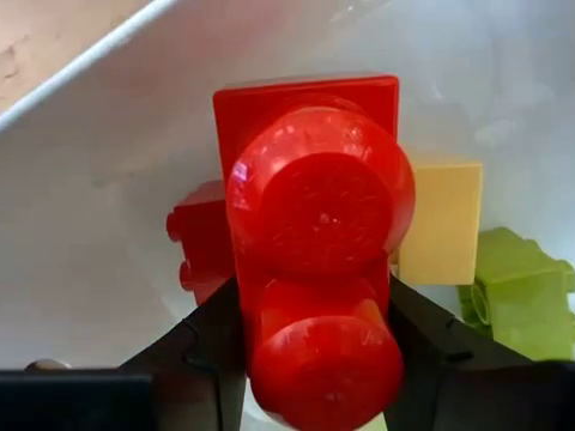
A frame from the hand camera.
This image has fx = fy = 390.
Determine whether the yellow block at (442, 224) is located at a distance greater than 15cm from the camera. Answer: No
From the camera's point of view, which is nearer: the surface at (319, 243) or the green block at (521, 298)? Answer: surface at (319, 243)
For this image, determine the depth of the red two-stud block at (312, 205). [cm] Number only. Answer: 6
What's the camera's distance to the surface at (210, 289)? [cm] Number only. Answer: 11
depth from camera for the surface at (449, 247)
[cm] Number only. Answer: 10
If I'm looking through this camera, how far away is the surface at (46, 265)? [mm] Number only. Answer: 147
